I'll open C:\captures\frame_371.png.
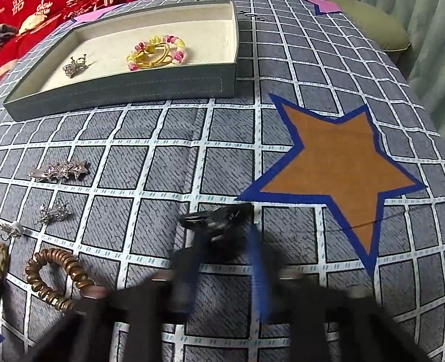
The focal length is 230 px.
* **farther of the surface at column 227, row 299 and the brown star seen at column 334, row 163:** the brown star seen at column 334, row 163
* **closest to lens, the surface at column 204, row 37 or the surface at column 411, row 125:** the surface at column 411, row 125
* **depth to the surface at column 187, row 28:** 27.7cm
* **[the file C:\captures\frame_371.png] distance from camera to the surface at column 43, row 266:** 11.2cm
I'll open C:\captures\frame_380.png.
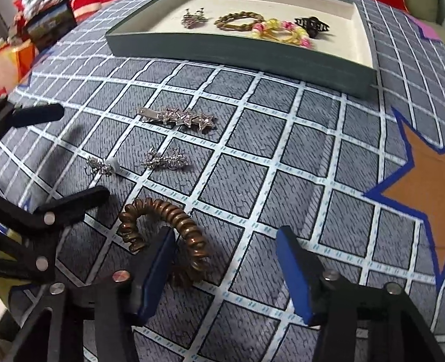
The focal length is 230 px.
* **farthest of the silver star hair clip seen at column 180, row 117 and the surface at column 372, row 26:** the surface at column 372, row 26
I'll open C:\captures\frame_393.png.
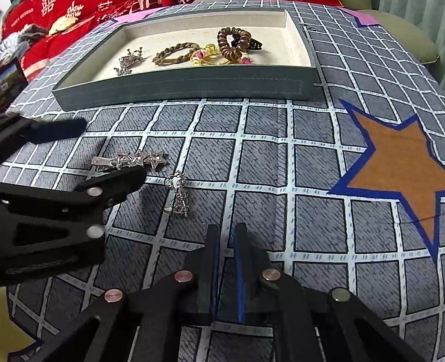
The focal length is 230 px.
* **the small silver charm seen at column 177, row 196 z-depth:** 15.0cm
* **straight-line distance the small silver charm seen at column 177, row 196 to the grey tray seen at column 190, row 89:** 10.5cm
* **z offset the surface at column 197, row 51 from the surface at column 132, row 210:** 7.7cm
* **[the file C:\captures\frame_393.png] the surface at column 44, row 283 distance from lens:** 11.8cm
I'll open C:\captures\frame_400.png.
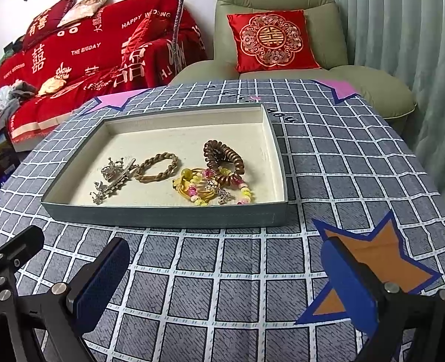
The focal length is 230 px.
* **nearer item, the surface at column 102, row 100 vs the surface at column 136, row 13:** the surface at column 102, row 100
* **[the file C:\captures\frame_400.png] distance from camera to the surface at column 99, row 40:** 130.5cm
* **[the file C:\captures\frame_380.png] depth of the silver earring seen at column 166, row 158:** 15.7cm
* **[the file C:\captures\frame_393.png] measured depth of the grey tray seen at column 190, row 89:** 19.5cm
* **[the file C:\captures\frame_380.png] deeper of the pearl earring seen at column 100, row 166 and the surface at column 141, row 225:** the pearl earring seen at column 100, row 166
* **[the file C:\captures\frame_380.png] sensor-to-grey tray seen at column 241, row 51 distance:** 17.8cm
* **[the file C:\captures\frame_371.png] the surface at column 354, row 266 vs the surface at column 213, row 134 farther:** the surface at column 213, row 134
